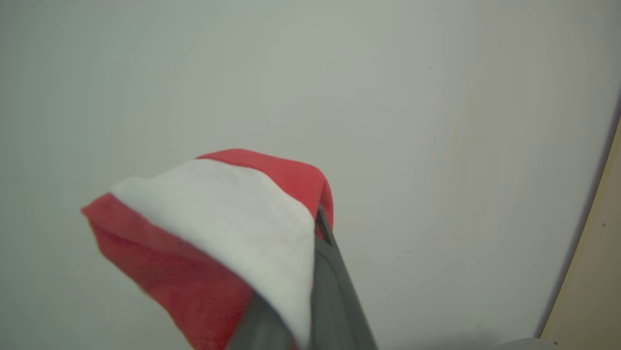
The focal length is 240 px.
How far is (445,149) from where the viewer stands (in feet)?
1.366

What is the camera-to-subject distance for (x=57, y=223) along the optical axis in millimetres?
313

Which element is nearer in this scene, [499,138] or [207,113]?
[207,113]

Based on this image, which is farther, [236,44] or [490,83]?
[490,83]

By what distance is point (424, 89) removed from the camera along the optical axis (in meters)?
0.390

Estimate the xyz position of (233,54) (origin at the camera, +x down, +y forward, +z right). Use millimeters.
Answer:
(-199, 336, -109)

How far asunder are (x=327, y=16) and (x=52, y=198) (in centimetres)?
46.5

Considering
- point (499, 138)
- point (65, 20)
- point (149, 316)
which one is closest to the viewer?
point (65, 20)

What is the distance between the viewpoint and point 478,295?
512mm

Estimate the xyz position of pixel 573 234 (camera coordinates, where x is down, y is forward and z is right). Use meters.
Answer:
(0.093, 0.511, 0.607)

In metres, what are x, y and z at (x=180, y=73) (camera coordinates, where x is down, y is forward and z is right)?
(-0.167, 0.323, -0.179)

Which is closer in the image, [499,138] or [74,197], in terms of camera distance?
[74,197]

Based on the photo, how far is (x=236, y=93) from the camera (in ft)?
1.137

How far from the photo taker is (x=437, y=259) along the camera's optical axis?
0.472 metres

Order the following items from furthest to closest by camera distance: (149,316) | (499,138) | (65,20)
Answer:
(499,138) → (149,316) → (65,20)

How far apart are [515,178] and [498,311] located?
12.64 inches

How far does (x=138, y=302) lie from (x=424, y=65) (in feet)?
1.948

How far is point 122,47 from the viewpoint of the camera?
29.9cm

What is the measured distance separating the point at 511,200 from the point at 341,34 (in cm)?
44.5

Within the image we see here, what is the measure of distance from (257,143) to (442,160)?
0.322 m

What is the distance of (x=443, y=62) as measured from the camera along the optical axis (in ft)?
1.258

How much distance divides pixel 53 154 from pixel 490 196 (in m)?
0.709

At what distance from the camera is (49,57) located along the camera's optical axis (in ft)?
0.910
